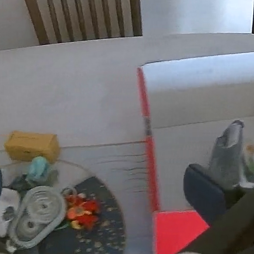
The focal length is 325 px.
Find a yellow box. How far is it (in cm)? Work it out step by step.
Location: (32, 144)
Edge pixels: (4, 144), (60, 149)
Span in the image = sqrt((60 - 4)^2 + (149 - 144)^2) = 56 px
Physical span: about 8.1 cm
Distance = focal length * physical span / span in the image = 325 * 8.1 / 56 = 47.0 cm
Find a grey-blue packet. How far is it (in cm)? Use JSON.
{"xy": [226, 153], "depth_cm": 33.0}
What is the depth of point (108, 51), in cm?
65.7
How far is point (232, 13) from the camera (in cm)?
135.3
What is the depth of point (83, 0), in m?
1.291
